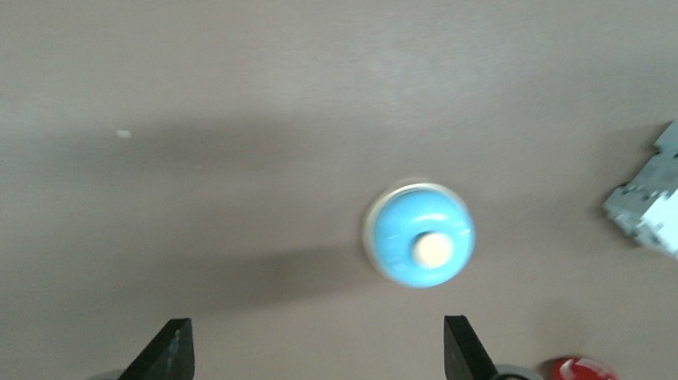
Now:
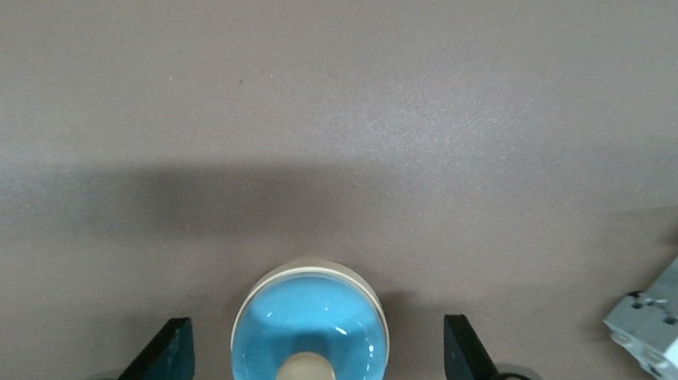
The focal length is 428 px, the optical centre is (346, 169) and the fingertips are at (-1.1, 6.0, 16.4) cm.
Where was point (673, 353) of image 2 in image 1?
[647, 215]
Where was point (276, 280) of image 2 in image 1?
[392, 196]
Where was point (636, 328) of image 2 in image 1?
[625, 204]
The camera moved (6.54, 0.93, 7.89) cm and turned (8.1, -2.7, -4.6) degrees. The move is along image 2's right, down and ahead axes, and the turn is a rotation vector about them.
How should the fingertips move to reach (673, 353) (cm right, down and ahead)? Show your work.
Same point in image 1: (647, 215)
Lens distortion: small
Without the rotation = (647, 215) rotated by (-8.1, 2.7, 4.6) degrees = (681, 307)
Parallax in y = 307 − 353 = -46 px
Pixels from centre = 307 − 169 = 138 px
Depth = (focal length × move down − pixels from centre × move ahead) / parallax = (428 × 0.93 − 138 × 7.89) / (-46) = (398.04 − 1088.82) / (-46) = -690.78 / (-46) = 15.0 cm
Right of the camera = (x − centre x) × depth / focal length = (673 − 346) × 15.0 / 428 = 11.5 cm
Down from the camera = (y − centre y) × depth / focal length = (353 − 169) × 15.0 / 428 = 6.4 cm
From the fingertips = (right, down, depth) − fingertips = (11.5, 6.4, 15.0) − (-1.1, 6.0, 16.4) = (12.6, 0.4, -1.4) cm
Would closing now pinch that exact spot? no
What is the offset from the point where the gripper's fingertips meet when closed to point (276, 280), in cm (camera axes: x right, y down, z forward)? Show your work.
Same point in image 1: (392, 196)
Lens distortion: small
Without the rotation = (392, 196) rotated by (-8.1, 2.7, 4.6) degrees = (409, 263)
Parallax in x = 409 − 276 = 133 px
Pixels from centre = 409 − 346 = 63 px
Depth = (focal length × move right − pixels from centre × move ahead) / parallax = (428 × 6.54 − 63 × 7.89) / 133 = (2799.12 − 497.07) / 133 = 2302.05 / 133 = 17.3 cm
Right of the camera = (x − centre x) × depth / focal length = (276 − 346) × 17.3 / 428 = -2.8 cm
Down from the camera = (y − centre y) × depth / focal length = (280 − 169) × 17.3 / 428 = 4.5 cm
From the fingertips = (right, down, depth) − fingertips = (-2.8, 4.5, 17.3) − (-1.1, 6.0, 16.4) = (-1.7, -1.5, 0.9) cm
Would closing now pinch that exact spot? maybe
